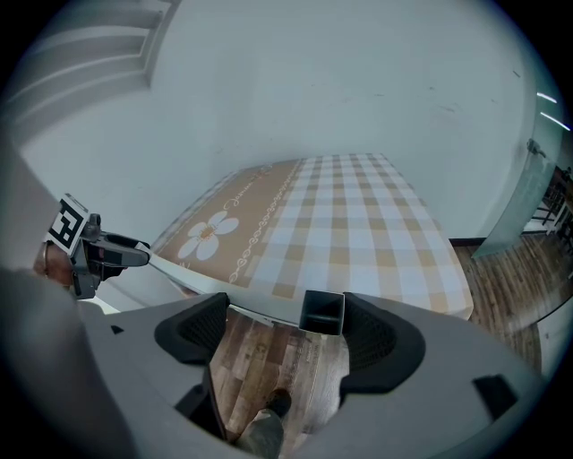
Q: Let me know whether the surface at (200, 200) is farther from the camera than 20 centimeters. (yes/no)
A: yes
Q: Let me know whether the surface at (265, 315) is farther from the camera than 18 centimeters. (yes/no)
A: no
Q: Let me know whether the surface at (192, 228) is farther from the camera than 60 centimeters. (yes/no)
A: no
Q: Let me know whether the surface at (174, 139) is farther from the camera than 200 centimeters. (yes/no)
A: no
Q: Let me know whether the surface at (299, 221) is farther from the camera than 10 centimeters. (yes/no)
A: yes
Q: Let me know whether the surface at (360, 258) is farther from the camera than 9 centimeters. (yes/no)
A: yes
